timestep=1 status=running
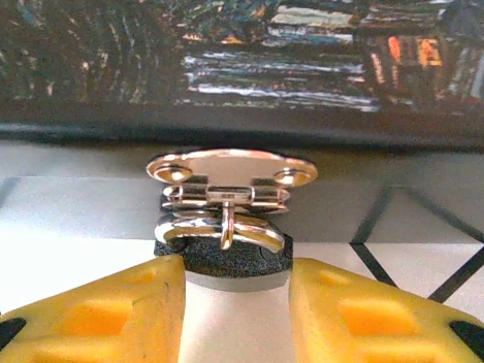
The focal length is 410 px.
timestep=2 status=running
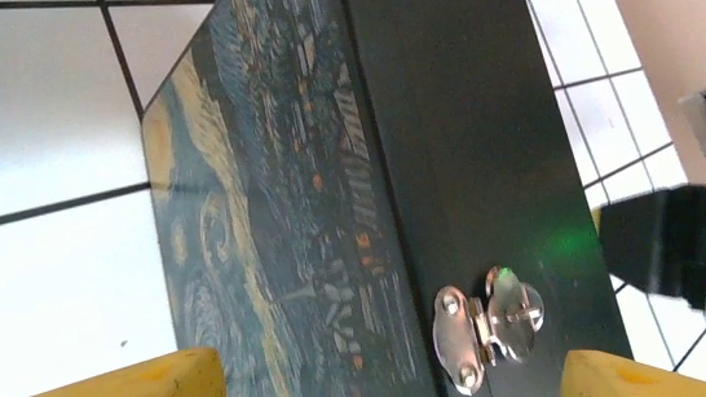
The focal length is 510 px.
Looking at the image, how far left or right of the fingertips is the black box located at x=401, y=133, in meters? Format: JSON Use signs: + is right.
{"right_m": 0.002}
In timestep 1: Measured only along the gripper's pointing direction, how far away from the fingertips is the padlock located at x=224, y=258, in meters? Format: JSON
{"estimate_m": 0.010}
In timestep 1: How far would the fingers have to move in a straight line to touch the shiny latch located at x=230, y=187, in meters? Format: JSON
{"estimate_m": 0.027}
